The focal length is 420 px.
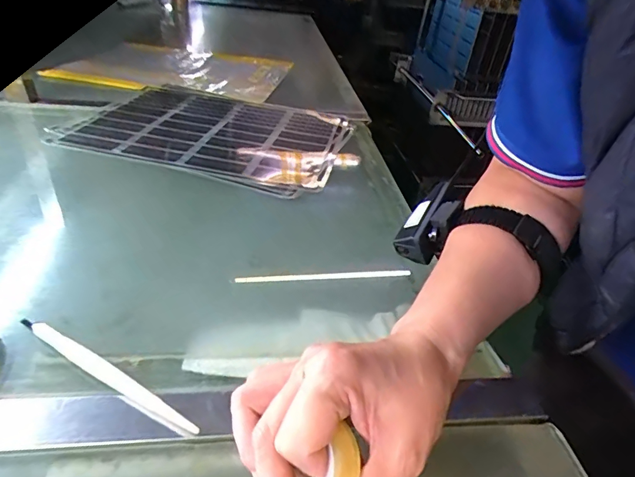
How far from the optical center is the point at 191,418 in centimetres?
23.6

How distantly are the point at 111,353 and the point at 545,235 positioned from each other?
1.008 feet

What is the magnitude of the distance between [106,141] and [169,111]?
13.2 centimetres

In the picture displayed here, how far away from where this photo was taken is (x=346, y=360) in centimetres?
20.1

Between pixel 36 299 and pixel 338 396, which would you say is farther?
pixel 36 299

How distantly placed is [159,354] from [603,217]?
0.901ft

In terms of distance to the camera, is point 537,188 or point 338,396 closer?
point 338,396

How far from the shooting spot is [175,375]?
268 mm

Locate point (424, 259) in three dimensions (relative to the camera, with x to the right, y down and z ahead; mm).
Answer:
(87, 17, 340)

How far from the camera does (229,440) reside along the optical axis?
9.17 inches

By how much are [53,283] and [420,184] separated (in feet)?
3.20

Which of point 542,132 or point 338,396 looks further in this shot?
point 542,132

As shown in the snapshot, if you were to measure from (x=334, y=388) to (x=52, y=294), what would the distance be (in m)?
0.23

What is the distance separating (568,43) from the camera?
0.22 meters

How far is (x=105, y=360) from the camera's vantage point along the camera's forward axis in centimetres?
26.3

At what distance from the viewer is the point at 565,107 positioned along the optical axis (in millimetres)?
244

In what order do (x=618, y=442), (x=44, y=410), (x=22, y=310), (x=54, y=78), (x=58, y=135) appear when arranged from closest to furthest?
1. (x=44, y=410)
2. (x=22, y=310)
3. (x=618, y=442)
4. (x=58, y=135)
5. (x=54, y=78)

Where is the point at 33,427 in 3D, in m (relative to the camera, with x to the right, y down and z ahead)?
(-0.153, 0.102, 0.226)

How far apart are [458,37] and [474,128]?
221 mm

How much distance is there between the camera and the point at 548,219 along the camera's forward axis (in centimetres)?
30.5

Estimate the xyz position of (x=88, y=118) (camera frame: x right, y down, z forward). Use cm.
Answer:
(-31.6, -16.6, 57.9)

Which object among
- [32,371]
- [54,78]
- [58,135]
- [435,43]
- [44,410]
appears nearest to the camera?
[44,410]

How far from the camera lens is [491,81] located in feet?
3.41
